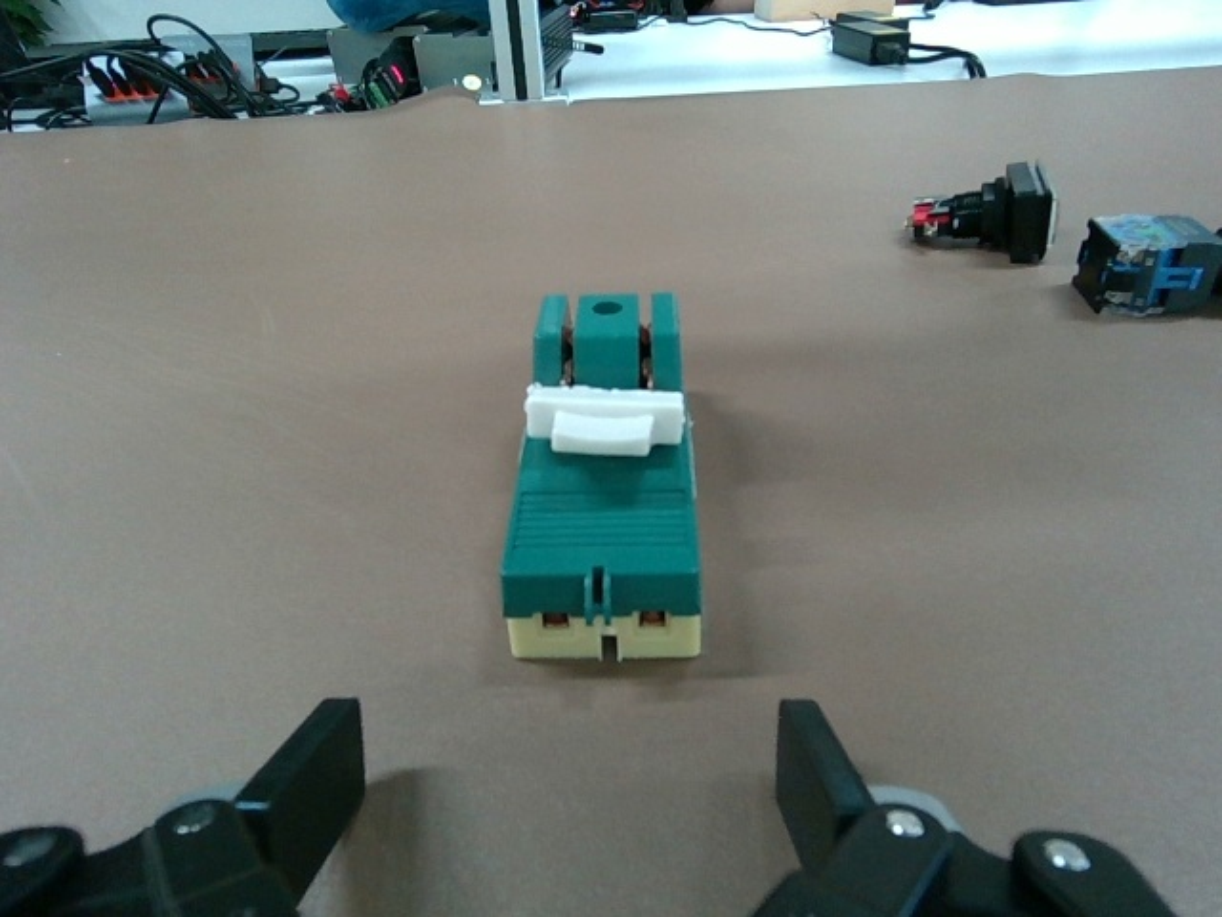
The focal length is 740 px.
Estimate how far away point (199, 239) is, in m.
0.42
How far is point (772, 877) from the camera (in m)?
0.13
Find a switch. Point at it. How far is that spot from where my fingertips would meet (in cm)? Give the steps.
Where the fingertips would meet: at (570, 746), depth ≈ 16.4 cm
Switch: at (600, 514), depth ≈ 16.9 cm
Forward = object depth - fingertip depth = 16.9 - 16.4 = 0.5 cm
Right of the fingertips ≈ 0.7 cm
Down from the fingertips ≈ -5.1 cm
Total distance = √(forward² + right² + down²) = √(0.5² + 0.7² + (-5.1)²) = 5.2 cm
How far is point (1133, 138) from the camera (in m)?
0.50
